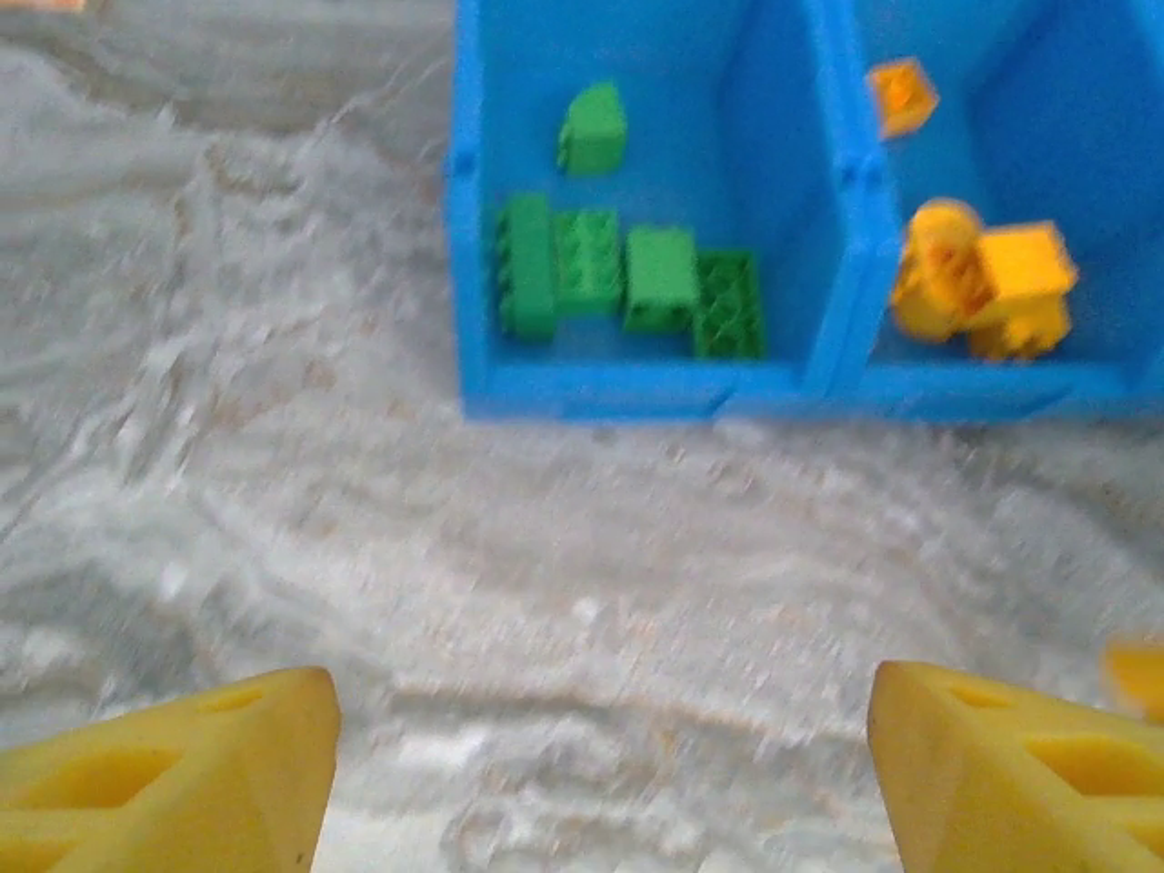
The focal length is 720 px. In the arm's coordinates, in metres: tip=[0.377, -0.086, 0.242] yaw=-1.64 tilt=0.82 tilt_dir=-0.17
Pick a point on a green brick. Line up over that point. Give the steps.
Green brick: pixel (588, 253)
Going straight down, the gripper lands at: (547, 712)
Error right in the image ≈ 0.015 m
Error up in the image ≈ 0.209 m
Image right, in the arm's axes = (cos(yaw), sin(yaw)) = (cos(-1.64), sin(-1.64)) = (-0.069, -0.998)
Image up, in the arm's axes = (-sin(yaw), cos(yaw)) = (0.998, -0.069)
Move = error right * image right + error up * image up = 0.015 * (-0.069, -0.998) + 0.209 * (0.998, -0.069) = (0.208, -0.029) m
New position = tip + move = (0.377, -0.086) + (0.208, -0.029) = (0.585, -0.115) m
Length of the move = sqrt(0.208^2 + (-0.029)^2) = 0.210 m
Lined up before moving (within 0.02 m)? 0.210 >= 0.02, so no
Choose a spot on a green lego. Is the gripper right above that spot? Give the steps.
Green lego: pixel (592, 140)
Going straight down, the gripper lands at: (547, 712)
Error right in the image ≈ 0.015 m
Error up in the image ≈ 0.270 m
Image right, in the arm's axes = (cos(yaw), sin(yaw)) = (cos(-1.64), sin(-1.64)) = (-0.069, -0.998)
Image up, in the arm's axes = (-sin(yaw), cos(yaw)) = (0.998, -0.069)
Move = error right * image right + error up * image up = 0.015 * (-0.069, -0.998) + 0.270 * (0.998, -0.069) = (0.268, -0.034) m
New position = tip + move = (0.377, -0.086) + (0.268, -0.034) = (0.645, -0.120) m
Length of the move = sqrt(0.268^2 + (-0.034)^2) = 0.270 m
Lined up (within 0.02 m)? 0.270 >= 0.02, so no
